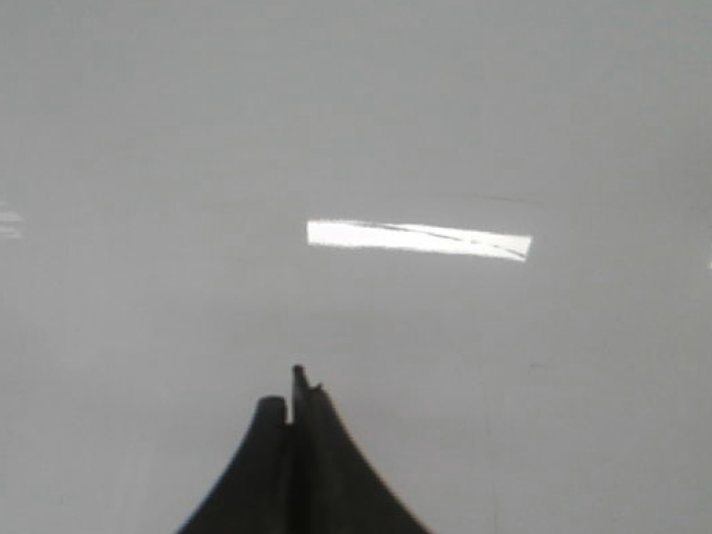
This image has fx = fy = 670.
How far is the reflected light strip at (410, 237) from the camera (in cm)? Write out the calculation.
Real size ~ 13.1 cm
Edges: (307, 230), (528, 247)
Apparent size = sqrt((528 - 307)**2 + (247 - 230)**2) = 222 px
Depth = focal length * real size / apparent size = 670 * 13.1 / 222 = 39.5 cm
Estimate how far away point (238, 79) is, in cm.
41.8
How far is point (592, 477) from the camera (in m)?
0.385
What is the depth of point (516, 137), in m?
0.397
